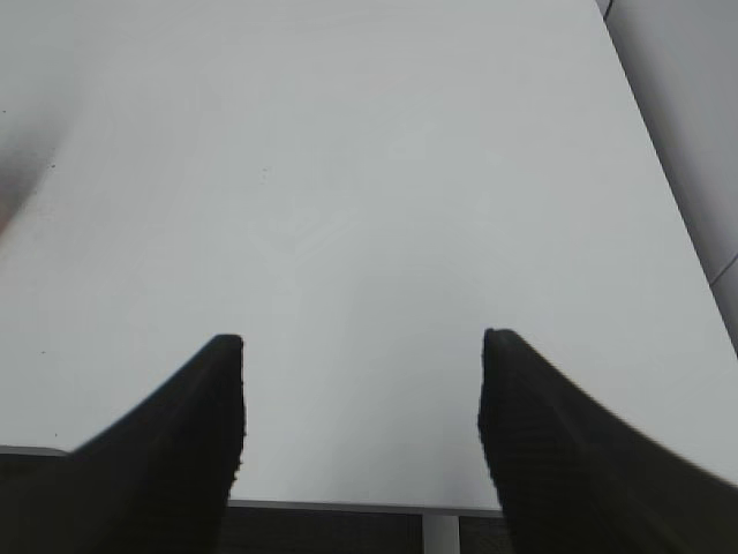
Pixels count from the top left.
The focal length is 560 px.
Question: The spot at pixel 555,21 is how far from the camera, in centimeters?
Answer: 58.3cm.

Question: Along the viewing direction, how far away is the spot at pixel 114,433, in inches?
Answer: 3.2in.

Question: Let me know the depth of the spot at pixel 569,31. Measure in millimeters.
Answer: 574mm.

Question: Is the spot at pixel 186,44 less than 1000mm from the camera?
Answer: Yes.

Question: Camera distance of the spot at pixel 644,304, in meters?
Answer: 0.392m.

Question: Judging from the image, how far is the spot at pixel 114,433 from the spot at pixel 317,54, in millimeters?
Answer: 501mm.

